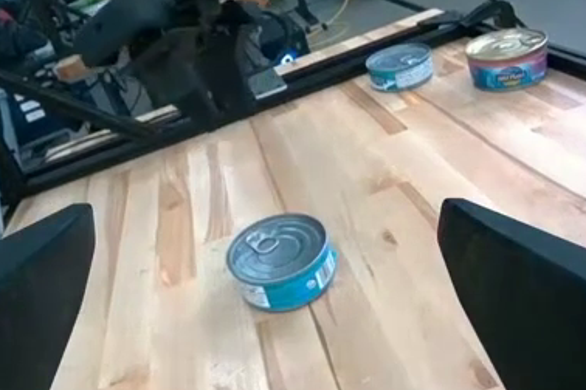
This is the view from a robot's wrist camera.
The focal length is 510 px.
Input: I'm about to grab the can at (281, 253). How wide is it in centimeters?
Output: 7.8 cm
